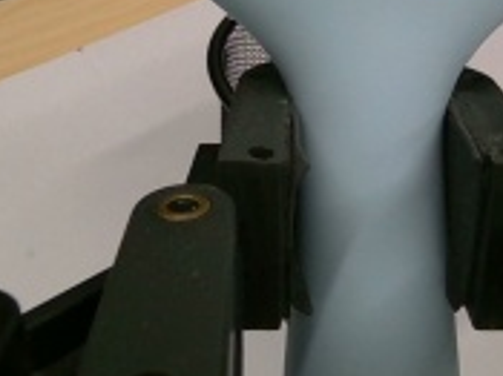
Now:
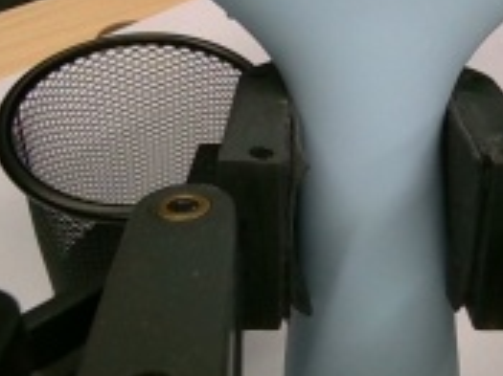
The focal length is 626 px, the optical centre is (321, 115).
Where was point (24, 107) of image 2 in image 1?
[225, 47]
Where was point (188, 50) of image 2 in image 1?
hidden
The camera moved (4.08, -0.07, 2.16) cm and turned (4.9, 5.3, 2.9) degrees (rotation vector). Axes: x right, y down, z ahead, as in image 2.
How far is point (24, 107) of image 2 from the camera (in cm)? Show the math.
Same point in image 1: (225, 47)
Lens distortion: small
Without the rotation = (225, 47) rotated by (-4.9, -5.3, -2.9) degrees = (163, 107)
Disparity in x = 163 − 24 = 139 px
Pixels from centre = 163 − 321 = -158 px
Depth = (focal length × move right − pixels from centre × move ahead) ÷ disparity = (626 × 4.08 − (-158) × 2.16) ÷ 139 = (2554.08 − (-341.28)) ÷ 139 = 2895.36 ÷ 139 = 20.8 cm
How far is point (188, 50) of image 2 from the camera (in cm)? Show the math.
Same point in image 1: hidden, so can't triangulate
Depth ≈ 23.6 cm
